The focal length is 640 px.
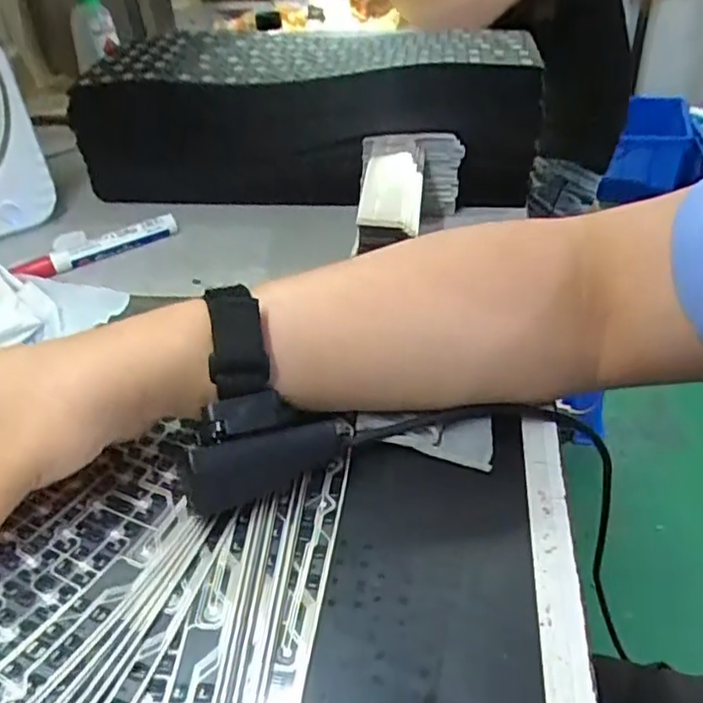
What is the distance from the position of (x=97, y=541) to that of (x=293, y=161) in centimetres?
37.8

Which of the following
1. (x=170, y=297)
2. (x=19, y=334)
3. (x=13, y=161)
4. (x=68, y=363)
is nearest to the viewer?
(x=68, y=363)

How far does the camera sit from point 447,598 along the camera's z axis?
0.264m

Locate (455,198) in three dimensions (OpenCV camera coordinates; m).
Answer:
(0.083, -0.123, 0.518)

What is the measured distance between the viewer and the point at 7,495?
26.5 cm

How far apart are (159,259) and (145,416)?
0.753 ft

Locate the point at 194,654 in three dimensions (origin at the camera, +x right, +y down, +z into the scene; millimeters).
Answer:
(-60, 116, 247)

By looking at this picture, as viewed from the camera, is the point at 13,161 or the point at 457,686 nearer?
the point at 457,686

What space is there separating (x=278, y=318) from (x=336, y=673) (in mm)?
148

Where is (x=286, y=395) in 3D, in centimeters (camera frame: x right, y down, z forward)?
(-3.1, 2.1, 30.8)

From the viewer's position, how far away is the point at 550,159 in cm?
113.1

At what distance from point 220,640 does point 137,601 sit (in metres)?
0.039

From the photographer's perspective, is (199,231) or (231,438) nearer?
(231,438)

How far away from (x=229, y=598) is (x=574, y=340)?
7.74 inches

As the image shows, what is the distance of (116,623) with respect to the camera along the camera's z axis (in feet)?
0.828

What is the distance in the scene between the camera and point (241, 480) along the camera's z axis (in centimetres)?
29.3

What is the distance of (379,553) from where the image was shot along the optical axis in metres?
0.282

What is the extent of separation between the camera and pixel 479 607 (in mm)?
260

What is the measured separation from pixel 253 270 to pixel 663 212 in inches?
10.94

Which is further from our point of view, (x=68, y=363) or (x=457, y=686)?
(x=68, y=363)

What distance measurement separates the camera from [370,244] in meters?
0.432

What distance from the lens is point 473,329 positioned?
0.308m

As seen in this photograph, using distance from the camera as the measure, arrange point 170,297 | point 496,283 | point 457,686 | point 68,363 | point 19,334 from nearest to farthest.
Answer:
point 457,686
point 68,363
point 496,283
point 19,334
point 170,297
